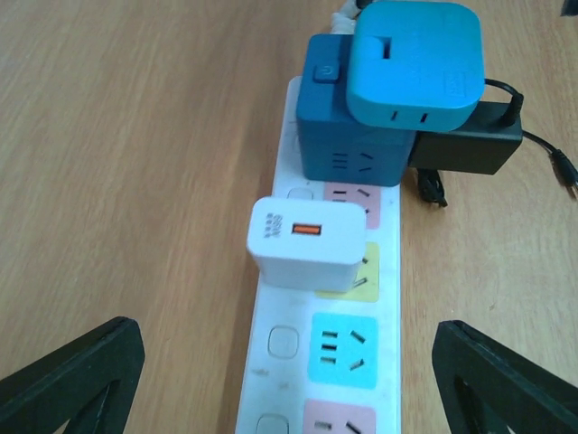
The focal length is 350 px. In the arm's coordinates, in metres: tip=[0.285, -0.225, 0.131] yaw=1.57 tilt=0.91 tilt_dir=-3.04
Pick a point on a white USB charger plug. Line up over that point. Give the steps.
White USB charger plug: at (307, 242)
Spot straight below the gripper: (313, 361)
Gap right in the picture: about 0.002 m
Gap up in the picture: about 0.044 m
Picture right, in the arm's axes = (cos(yaw), sin(yaw)) = (cos(1.57), sin(1.57)) = (0.001, 1.000)
Picture up, in the arm's axes = (-sin(yaw), cos(yaw)) = (-1.000, 0.001)
Move = gap right * picture right + gap up * picture up = 0.002 * (0.001, 1.000) + 0.044 * (-1.000, 0.001) = (-0.044, 0.002) m
Goal = tip + move = (0.285, -0.225) + (-0.044, 0.002) = (0.241, -0.223) m
Distance to move = sqrt((-0.044)^2 + 0.002^2) = 0.044 m
Lined up to begin with (within 0.02 m)? 0.044 >= 0.02, so no
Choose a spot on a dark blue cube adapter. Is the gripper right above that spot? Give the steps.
Dark blue cube adapter: at (339, 136)
Spot straight below the gripper: (313, 361)
Gap right in the picture: about 0.019 m
Gap up in the picture: about 0.101 m
Picture right, in the arm's axes = (cos(yaw), sin(yaw)) = (cos(1.57), sin(1.57)) = (0.001, 1.000)
Picture up, in the arm's axes = (-sin(yaw), cos(yaw)) = (-1.000, 0.001)
Move = gap right * picture right + gap up * picture up = 0.019 * (0.001, 1.000) + 0.101 * (-1.000, 0.001) = (-0.101, 0.019) m
Goal = tip + move = (0.285, -0.225) + (-0.101, 0.019) = (0.184, -0.206) m
Distance to move = sqrt((-0.101)^2 + 0.019^2) = 0.103 m
Lined up (within 0.02 m)? 0.103 >= 0.02, so no
